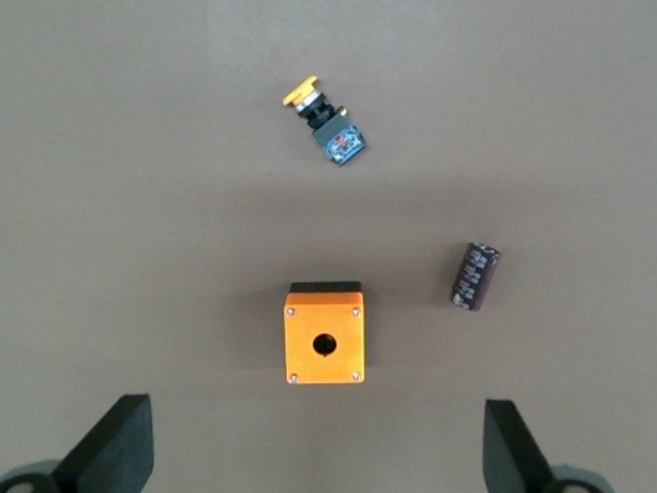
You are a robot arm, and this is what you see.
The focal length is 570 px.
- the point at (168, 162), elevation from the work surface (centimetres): 0.0
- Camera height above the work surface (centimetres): 54.4
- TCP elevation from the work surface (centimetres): 39.6
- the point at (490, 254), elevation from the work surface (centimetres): 2.6
